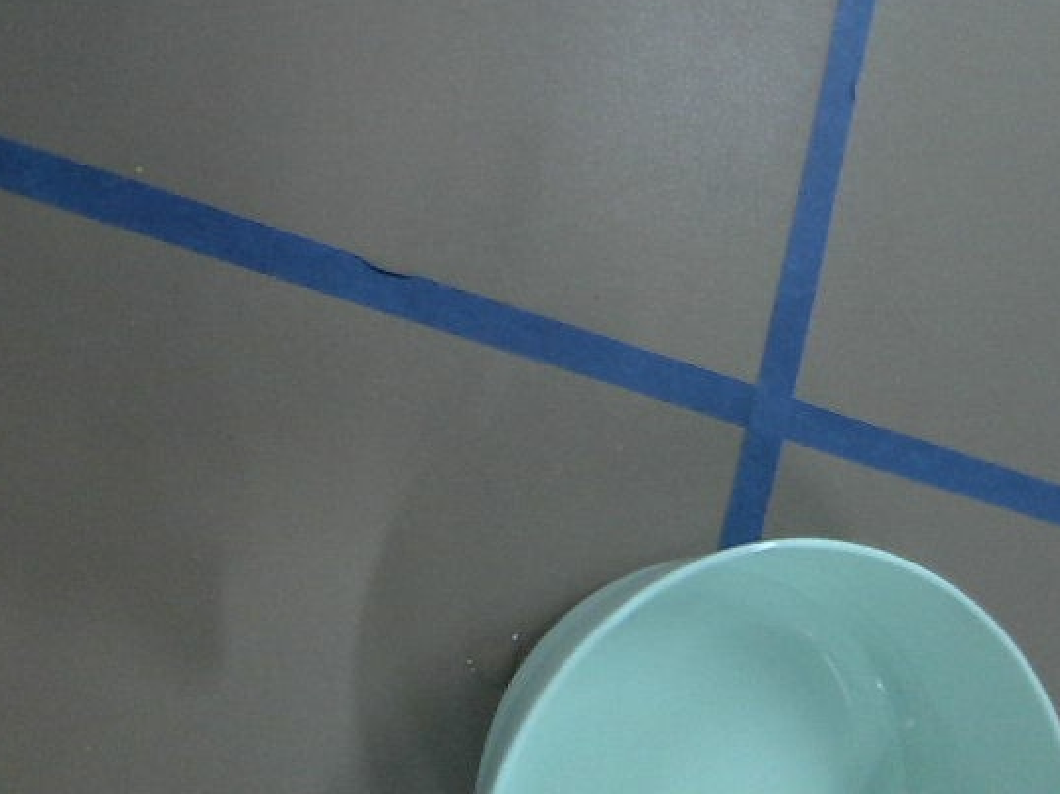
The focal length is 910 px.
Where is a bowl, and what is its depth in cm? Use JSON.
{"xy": [798, 664], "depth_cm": 19.9}
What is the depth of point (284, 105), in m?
0.193
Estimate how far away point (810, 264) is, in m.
0.217
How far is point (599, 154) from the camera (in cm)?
20.8
